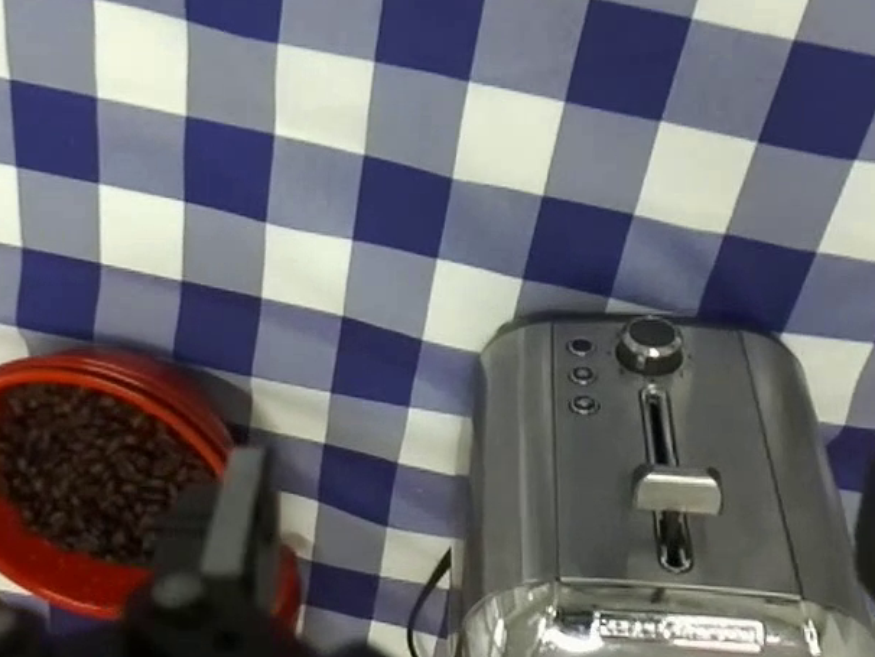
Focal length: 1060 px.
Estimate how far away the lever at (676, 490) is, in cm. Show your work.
Physical span ≈ 2.9 cm
Opposite edges: (634, 488), (721, 493)
Span in the image = sqrt((721 - 634)^2 + (493 - 488)^2) = 87 px
Depth = focal length * physical span / span in the image = 1060 * 2.9 / 87 = 35.3 cm
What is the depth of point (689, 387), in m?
0.434
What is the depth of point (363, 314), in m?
0.515
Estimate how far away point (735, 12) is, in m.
0.410
